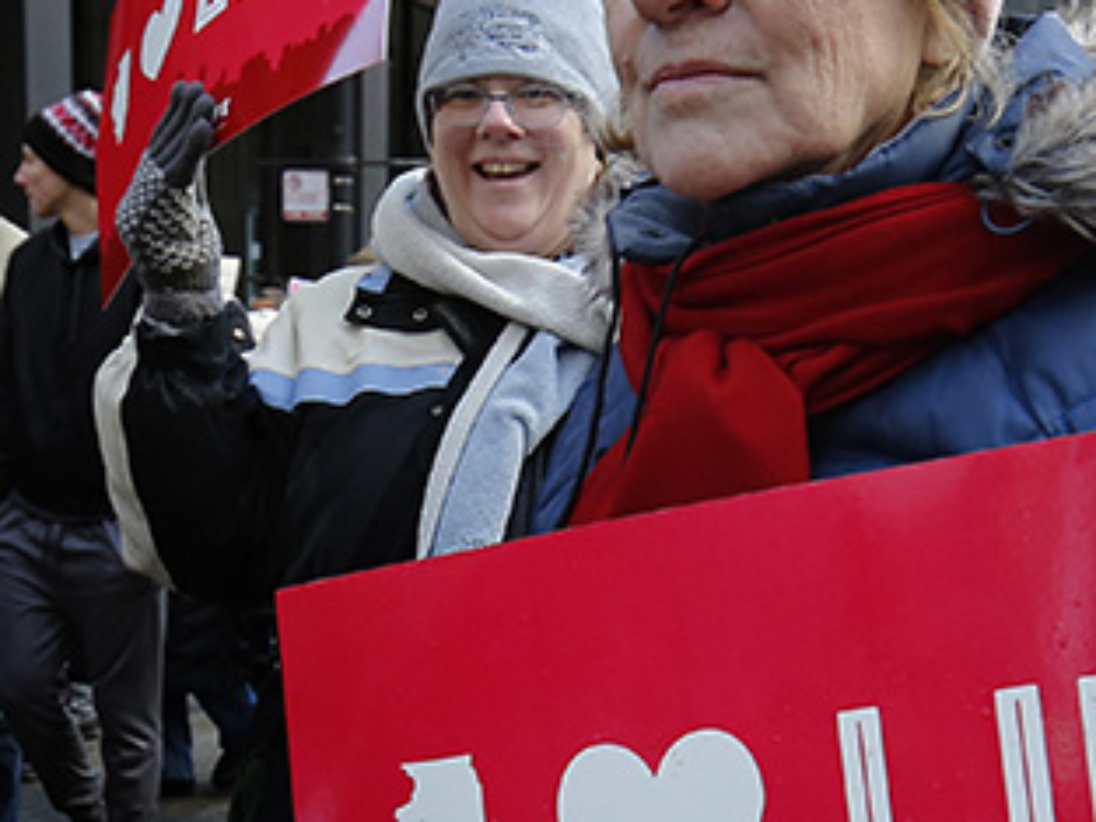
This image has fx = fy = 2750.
Q1. Not the pixel distance, the real one: how far is the fur-trimmed hood at (x=1076, y=148) from the blue puffer jacket at (x=975, y=400)? Round it. Spell it out.
A1. Fifteen centimetres.

Q2. Which is closer: the red scarf, the person in background at (x=372, y=376)?
A2. The red scarf.

